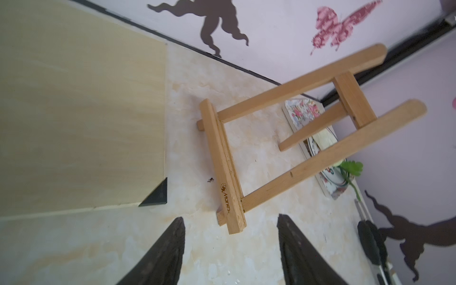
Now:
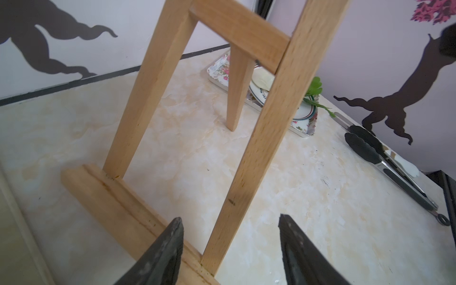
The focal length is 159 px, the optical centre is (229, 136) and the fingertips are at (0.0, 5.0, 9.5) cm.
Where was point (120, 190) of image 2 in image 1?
[223, 129]
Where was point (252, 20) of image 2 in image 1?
[363, 100]
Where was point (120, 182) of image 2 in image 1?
[222, 125]
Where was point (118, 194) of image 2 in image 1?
[222, 130]
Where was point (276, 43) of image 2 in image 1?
[368, 116]
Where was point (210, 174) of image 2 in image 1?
[255, 164]
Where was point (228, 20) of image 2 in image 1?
[351, 92]
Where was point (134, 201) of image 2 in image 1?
[227, 139]
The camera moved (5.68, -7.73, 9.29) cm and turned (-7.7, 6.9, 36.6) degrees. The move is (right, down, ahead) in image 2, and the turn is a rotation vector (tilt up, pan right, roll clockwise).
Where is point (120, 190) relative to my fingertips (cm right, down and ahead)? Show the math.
In image 1: (223, 129)
Lens distortion: small
Without the rotation = (223, 129) rotated by (7.7, -6.9, -36.6) degrees = (195, 120)
Shift in x = 195 - 120 = 75 px
Pixels from centre = 195 - 229 = -34 px
Depth = (focal length × move right - pixels from centre × move ahead) / shift = (159 × 5.68 - (-34) × 9.29) / 75 = (903.12 - (-315.86)) / 75 = 1218.98 / 75 = 16.3 cm
Right of the camera ≈ -11.2 cm
Down from the camera ≈ 5.2 cm
From the fingertips = (right, down, depth) - fingertips = (-11.2, 5.2, 16.3) - (0.0, 5.0, 9.5) = (-11.2, 0.2, 6.8) cm
If I closed now, would that point be between the fingertips? no
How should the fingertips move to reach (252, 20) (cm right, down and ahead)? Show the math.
In image 1: (363, 100)
Lens distortion: small
Without the rotation = (363, 100) rotated by (7.7, -6.9, -36.6) degrees = (290, 14)
Shift in x = 290 - 252 = 38 px
Pixels from centre = 290 - 229 = 61 px
Depth = (focal length × move right - pixels from centre × move ahead) / shift = (159 × 5.68 - 61 × 9.29) / 38 = (903.12 - 566.69) / 38 = 336.43 / 38 = 8.9 cm
Right of the camera ≈ 1.3 cm
Down from the camera ≈ -6.1 cm
From the fingertips = (right, down, depth) - fingertips = (1.3, -6.1, 8.9) - (0.0, 5.0, 9.5) = (1.3, -11.1, -0.6) cm
If I closed now, would that point be between the fingertips? no
